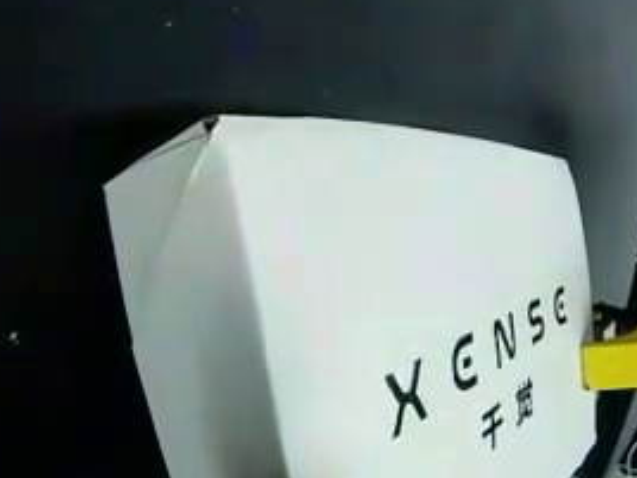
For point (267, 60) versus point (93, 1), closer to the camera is point (93, 1).
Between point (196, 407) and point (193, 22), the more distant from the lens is point (193, 22).
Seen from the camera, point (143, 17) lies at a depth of 0.11 meters.
